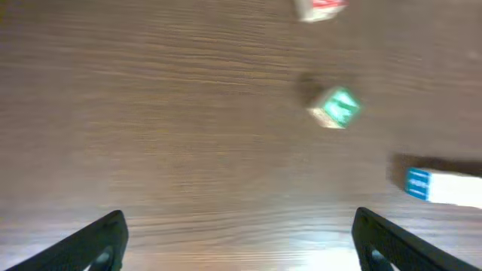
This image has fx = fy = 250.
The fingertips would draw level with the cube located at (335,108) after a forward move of 152 millimetres.
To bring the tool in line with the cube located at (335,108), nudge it right.
